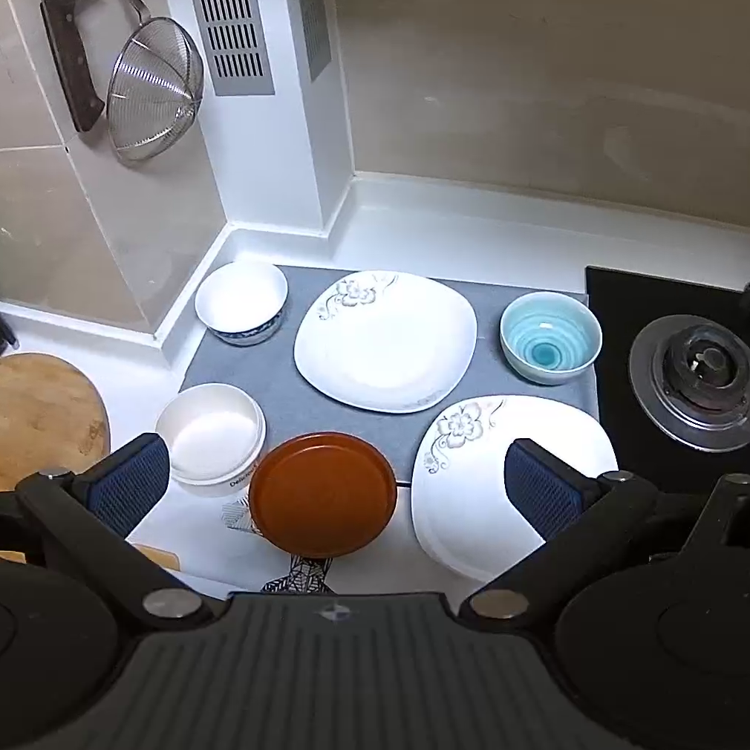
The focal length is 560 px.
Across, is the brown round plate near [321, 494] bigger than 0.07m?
yes
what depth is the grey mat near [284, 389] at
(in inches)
25.7in
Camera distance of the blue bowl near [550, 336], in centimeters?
64.4cm
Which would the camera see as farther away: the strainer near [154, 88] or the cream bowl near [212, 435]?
the cream bowl
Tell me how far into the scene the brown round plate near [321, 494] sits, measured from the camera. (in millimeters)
544mm
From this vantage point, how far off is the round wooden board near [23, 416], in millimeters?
647mm
